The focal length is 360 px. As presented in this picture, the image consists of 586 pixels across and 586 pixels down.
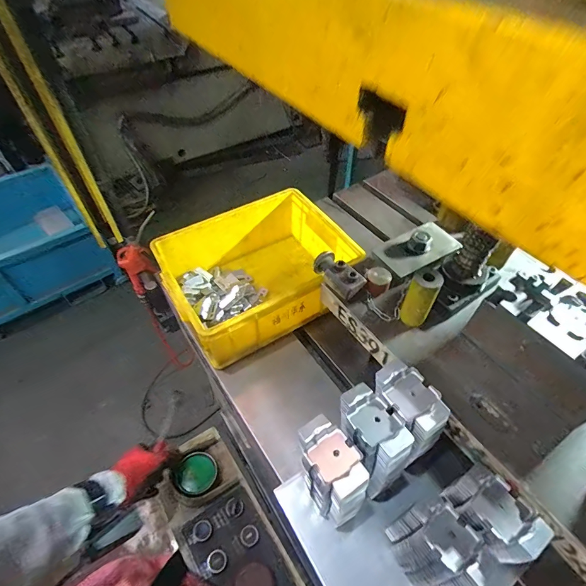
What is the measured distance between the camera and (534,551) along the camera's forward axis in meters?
0.366

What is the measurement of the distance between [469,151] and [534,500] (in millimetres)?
429

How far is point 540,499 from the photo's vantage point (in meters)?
0.415

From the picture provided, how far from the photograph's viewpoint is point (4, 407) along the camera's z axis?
178.2cm

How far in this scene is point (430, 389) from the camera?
0.445 metres

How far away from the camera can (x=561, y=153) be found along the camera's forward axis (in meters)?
0.151

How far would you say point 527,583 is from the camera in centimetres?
47.4

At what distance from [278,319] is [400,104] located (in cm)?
49.4

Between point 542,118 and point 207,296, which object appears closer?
point 542,118

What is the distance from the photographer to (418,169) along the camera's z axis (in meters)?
0.218

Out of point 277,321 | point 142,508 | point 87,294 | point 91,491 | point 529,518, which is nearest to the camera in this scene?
point 529,518

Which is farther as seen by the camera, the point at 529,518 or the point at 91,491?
the point at 91,491

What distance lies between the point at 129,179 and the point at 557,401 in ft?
8.296

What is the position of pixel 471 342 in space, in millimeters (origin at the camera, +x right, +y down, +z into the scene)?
(264, 73, 534)

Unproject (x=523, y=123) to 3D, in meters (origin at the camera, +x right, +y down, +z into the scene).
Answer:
(0.101, -0.074, 0.158)

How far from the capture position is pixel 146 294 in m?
0.850

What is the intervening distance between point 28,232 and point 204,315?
1.642 meters

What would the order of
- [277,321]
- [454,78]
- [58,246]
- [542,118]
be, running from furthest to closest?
1. [58,246]
2. [277,321]
3. [454,78]
4. [542,118]

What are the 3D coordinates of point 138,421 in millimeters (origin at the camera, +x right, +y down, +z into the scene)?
(-767, 638, 1793)

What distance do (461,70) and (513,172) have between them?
0.054m

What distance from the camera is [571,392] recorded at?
46.2 centimetres

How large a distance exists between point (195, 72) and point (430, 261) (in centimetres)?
225.0
